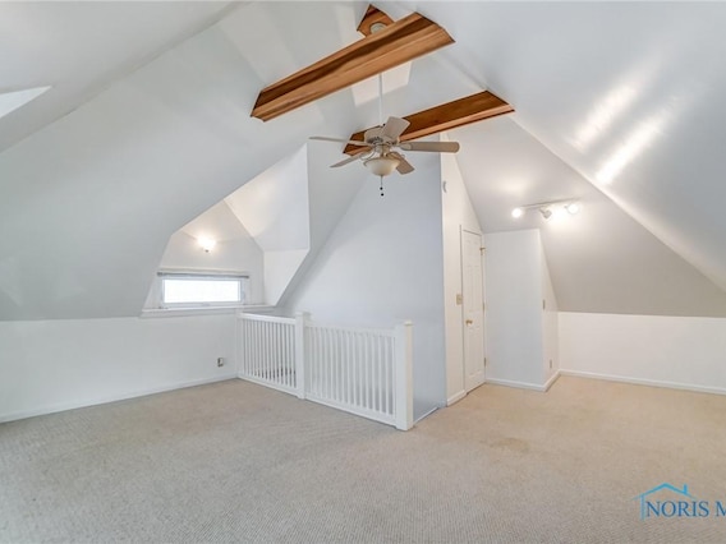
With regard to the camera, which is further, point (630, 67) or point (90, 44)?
point (90, 44)

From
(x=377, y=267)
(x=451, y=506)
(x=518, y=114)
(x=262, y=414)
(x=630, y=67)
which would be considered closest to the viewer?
(x=630, y=67)

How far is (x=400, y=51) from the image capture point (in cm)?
242

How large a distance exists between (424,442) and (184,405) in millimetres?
2834

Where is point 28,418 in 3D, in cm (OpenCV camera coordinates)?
(-361, 158, 383)

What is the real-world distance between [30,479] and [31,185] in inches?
86.4

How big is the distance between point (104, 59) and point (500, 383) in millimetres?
5147

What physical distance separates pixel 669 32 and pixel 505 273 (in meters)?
4.05

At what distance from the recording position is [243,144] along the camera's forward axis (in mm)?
3563

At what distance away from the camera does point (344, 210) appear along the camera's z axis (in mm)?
5047

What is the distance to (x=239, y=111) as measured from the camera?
320cm

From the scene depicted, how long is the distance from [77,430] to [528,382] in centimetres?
510

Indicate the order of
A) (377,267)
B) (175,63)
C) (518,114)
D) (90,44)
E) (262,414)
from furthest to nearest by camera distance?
1. (377,267)
2. (262,414)
3. (518,114)
4. (175,63)
5. (90,44)

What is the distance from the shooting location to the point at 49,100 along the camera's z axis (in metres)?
2.08

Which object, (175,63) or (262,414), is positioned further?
(262,414)

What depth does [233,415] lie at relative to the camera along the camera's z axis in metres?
3.77

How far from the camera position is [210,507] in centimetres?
219

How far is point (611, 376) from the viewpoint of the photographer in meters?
4.94

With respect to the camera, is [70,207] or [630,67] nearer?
[630,67]

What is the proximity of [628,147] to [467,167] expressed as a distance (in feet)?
8.11

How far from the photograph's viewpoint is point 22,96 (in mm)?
1949

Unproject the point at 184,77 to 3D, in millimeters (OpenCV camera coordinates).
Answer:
(-1355, -1482, 2680)

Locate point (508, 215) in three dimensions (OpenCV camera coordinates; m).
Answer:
(1.91, -0.75, 4.58)
